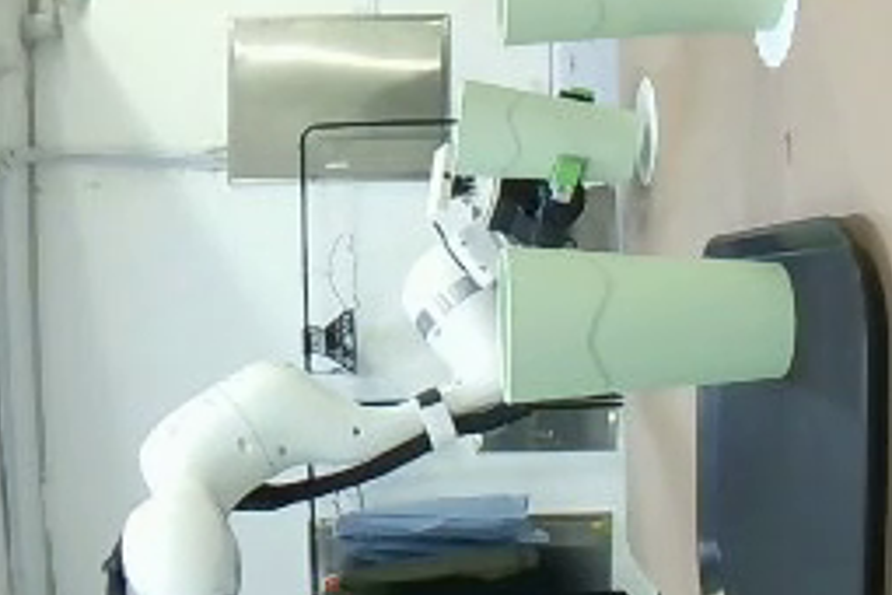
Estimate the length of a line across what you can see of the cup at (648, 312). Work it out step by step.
Actual size ≈ 7.0 cm
Opposite edges: (648, 257), (648, 386)
Apparent size = 386 − 257 = 129 px
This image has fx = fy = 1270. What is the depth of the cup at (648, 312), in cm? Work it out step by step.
Distance = focal length × actual size / apparent size = 1270 × 7.0 / 129 = 68.9 cm
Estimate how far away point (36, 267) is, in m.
4.328
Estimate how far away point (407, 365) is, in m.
4.359
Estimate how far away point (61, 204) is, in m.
4.301
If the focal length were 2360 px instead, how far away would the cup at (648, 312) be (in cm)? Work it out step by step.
Distance = focal length × actual size / apparent size = 2360 × 7.0 / 129 = 128.1 cm
